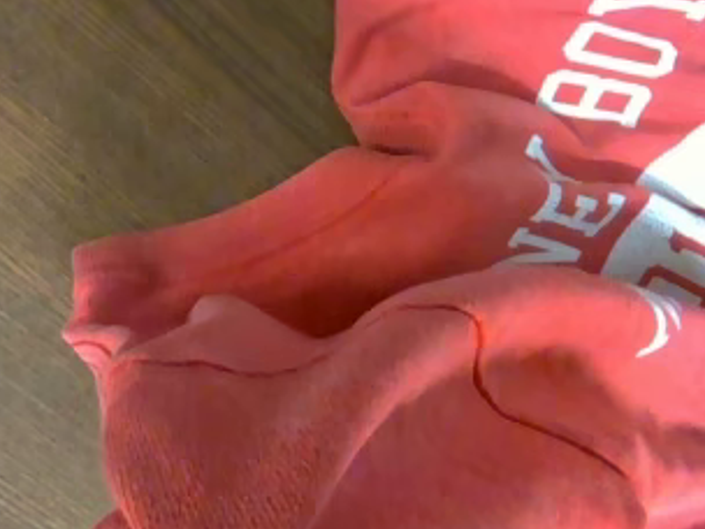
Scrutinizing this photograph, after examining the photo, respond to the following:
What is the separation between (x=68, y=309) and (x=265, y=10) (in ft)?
0.446

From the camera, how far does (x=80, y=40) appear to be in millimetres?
272

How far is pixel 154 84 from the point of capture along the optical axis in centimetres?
28.0

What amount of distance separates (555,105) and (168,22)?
142mm

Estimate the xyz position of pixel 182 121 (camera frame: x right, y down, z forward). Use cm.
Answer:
(-6.5, -5.4, 28.2)

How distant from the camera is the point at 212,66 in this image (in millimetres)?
286

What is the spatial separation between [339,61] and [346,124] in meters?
0.024

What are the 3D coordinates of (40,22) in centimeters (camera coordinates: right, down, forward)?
(-11.5, -9.0, 26.9)

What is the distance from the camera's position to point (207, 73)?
0.937ft

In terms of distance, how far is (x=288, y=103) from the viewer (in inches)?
11.56

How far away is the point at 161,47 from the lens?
0.921ft

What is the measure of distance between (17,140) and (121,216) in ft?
0.155

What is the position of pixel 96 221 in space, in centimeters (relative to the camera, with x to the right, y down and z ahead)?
(-9.6, -1.6, 27.3)

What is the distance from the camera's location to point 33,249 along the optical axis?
267 mm

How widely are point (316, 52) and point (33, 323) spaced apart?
149mm

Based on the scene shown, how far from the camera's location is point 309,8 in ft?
0.973

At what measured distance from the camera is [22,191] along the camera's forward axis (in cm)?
26.6
